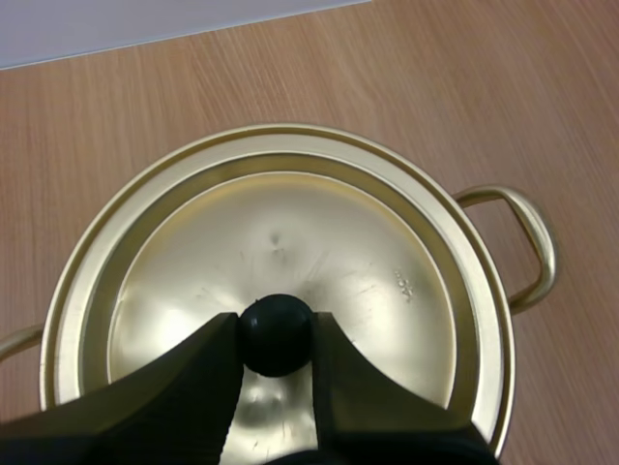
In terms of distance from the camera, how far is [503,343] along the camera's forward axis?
14.1 centimetres

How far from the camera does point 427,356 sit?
14.7 centimetres

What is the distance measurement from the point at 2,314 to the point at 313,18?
278 mm

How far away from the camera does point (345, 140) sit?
0.543 ft

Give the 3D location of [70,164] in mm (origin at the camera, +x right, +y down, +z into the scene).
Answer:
(-158, -43, 239)

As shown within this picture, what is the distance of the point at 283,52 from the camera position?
0.27 m

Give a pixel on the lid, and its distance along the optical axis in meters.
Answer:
(377, 263), 0.156 meters

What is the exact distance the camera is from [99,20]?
9.98 inches

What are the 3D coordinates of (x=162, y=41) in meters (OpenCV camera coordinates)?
(-0.110, -0.136, 0.266)

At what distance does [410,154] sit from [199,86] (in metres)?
0.15

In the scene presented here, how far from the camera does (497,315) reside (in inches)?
5.63

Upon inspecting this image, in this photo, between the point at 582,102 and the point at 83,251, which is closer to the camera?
the point at 83,251

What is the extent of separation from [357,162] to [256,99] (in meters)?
0.12

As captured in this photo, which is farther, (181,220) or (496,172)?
(496,172)

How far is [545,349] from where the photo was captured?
21.6 centimetres

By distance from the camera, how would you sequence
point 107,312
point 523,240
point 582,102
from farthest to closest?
point 582,102 → point 523,240 → point 107,312

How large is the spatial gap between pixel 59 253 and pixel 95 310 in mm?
104

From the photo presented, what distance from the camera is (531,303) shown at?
22.0cm
